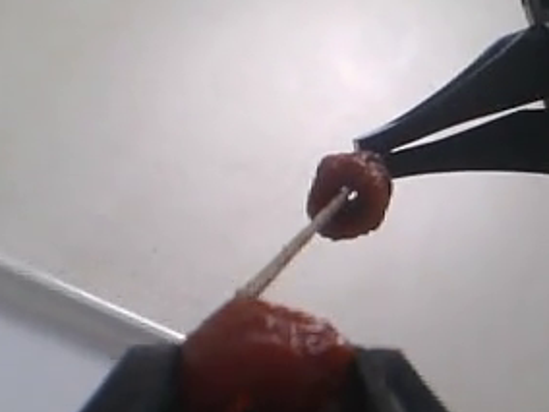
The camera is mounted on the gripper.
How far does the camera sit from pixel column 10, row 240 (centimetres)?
38.9cm
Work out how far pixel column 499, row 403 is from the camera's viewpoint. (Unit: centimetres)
44.3cm
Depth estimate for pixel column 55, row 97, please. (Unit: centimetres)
44.8cm
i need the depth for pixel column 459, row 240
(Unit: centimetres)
50.0cm
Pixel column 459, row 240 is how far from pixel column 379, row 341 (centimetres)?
9.1cm
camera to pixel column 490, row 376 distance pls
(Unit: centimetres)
45.1cm
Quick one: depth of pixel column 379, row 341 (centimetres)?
43.7cm
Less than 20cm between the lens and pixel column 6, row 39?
nope
